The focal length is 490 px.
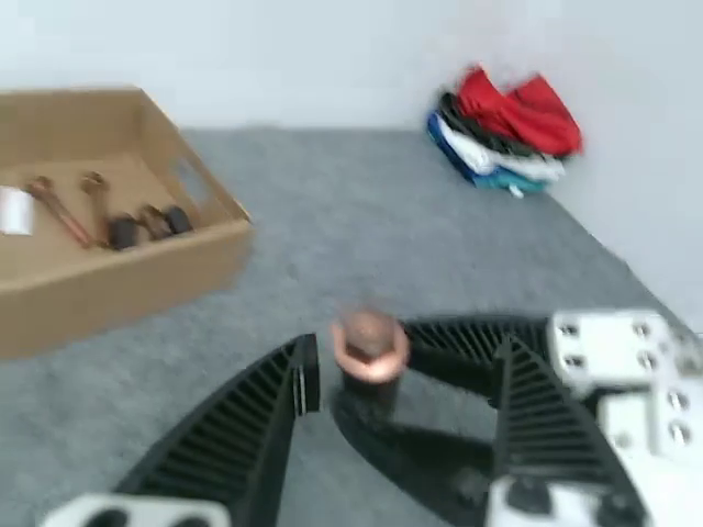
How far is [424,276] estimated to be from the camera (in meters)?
0.51

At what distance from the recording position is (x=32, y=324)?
0.30 meters

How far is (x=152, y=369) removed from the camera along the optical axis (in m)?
0.34

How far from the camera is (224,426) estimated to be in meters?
0.10

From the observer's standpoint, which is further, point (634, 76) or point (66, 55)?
point (634, 76)

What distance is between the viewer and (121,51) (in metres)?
0.46

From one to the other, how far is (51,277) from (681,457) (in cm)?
30.0

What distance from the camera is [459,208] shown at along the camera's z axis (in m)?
0.63

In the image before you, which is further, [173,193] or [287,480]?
[173,193]

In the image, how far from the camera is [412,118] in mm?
732

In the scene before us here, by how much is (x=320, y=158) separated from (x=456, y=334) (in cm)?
46.2

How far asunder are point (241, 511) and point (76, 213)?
1.292 feet

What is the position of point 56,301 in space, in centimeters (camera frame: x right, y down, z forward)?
(-17.4, 2.2, 29.6)

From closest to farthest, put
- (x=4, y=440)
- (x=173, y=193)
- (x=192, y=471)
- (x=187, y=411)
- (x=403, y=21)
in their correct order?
(x=192, y=471) → (x=4, y=440) → (x=187, y=411) → (x=173, y=193) → (x=403, y=21)

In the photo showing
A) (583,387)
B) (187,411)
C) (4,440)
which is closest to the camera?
(583,387)

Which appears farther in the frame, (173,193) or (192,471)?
(173,193)

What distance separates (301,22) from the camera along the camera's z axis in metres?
0.53

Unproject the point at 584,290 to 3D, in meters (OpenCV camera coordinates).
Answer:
(0.286, 0.032, 0.604)

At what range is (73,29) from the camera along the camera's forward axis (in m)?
0.42

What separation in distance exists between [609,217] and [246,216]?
1.778ft

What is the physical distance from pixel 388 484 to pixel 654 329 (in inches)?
9.90

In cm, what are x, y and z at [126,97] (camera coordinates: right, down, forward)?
(-19.4, -14.5, 43.4)

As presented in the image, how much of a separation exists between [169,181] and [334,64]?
25.9 centimetres
